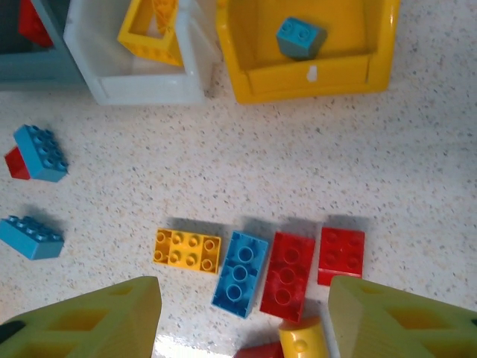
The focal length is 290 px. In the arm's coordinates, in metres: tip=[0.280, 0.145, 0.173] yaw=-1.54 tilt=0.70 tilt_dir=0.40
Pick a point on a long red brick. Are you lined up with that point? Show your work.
Long red brick: pixel (290, 274)
Where the gripper would land if lowered straight down: (295, 258)
Error right in the image ≈ -0.005 m
Error up in the image ≈ -0.013 m
Image right, in the arm's axes = (cos(yaw), sin(yaw)) = (cos(-1.54), sin(-1.54)) = (0.031, -1.000)
Image up, in the arm's axes = (-sin(yaw), cos(yaw)) = (1.000, 0.031)
Move = error right × image right + error up × image up = -0.005 × (0.031, -1.000) + (-0.013) × (1.000, 0.031) = (-0.013, 0.005) m
Goal = tip + move = (0.280, 0.145) + (-0.013, 0.005) = (0.267, 0.150) m
Length of the move = √((-0.013)² + 0.005²) = 0.014 m
Lined up (within 0.02 m)? 0.014 < 0.02, so yes
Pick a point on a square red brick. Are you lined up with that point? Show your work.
Square red brick: pixel (342, 255)
Where the gripper would land if lowered straight down: (295, 258)
Error right in the image ≈ 0.034 m
Error up in the image ≈ 0.002 m
Image right, in the arm's axes = (cos(yaw), sin(yaw)) = (cos(-1.54), sin(-1.54)) = (0.031, -1.000)
Image up, in the arm's axes = (-sin(yaw), cos(yaw)) = (1.000, 0.031)
Move = error right × image right + error up × image up = 0.034 × (0.031, -1.000) + 0.002 × (1.000, 0.031) = (0.003, -0.034) m
Goal = tip + move = (0.280, 0.145) + (0.003, -0.034) = (0.283, 0.111) m
Length of the move = √(0.003² + (-0.034)²) = 0.034 m
Lined up (within 0.02 m)? 0.034 ≥ 0.02, so no
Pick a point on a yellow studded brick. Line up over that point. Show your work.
Yellow studded brick: pixel (186, 250)
Where the gripper would land if lowered straight down: (295, 258)
Error right in the image ≈ -0.095 m
Error up in the image ≈ 0.005 m
Image right, in the arm's axes = (cos(yaw), sin(yaw)) = (cos(-1.54), sin(-1.54)) = (0.031, -1.000)
Image up, in the arm's axes = (-sin(yaw), cos(yaw)) = (1.000, 0.031)
Move = error right × image right + error up × image up = -0.095 × (0.031, -1.000) + 0.005 × (1.000, 0.031) = (0.002, 0.095) m
Goal = tip + move = (0.280, 0.145) + (0.002, 0.095) = (0.282, 0.240) m
Length of the move = √(0.002² + 0.095²) = 0.095 m
Already lined up (within 0.02 m)? 0.095 ≥ 0.02, so no
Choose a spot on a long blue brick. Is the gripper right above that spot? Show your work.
Long blue brick: pixel (240, 273)
Where the gripper would land if lowered straight down: (295, 258)
Error right in the image ≈ -0.046 m
Error up in the image ≈ -0.014 m
Image right, in the arm's axes = (cos(yaw), sin(yaw)) = (cos(-1.54), sin(-1.54)) = (0.031, -1.000)
Image up, in the arm's axes = (-sin(yaw), cos(yaw)) = (1.000, 0.031)
Move = error right × image right + error up × image up = -0.046 × (0.031, -1.000) + (-0.014) × (1.000, 0.031) = (-0.015, 0.046) m
Goal = tip + move = (0.280, 0.145) + (-0.015, 0.046) = (0.265, 0.191) m
Length of the move = √((-0.015)² + 0.046²) = 0.048 m
Lined up (within 0.02 m)? 0.048 ≥ 0.02, so no
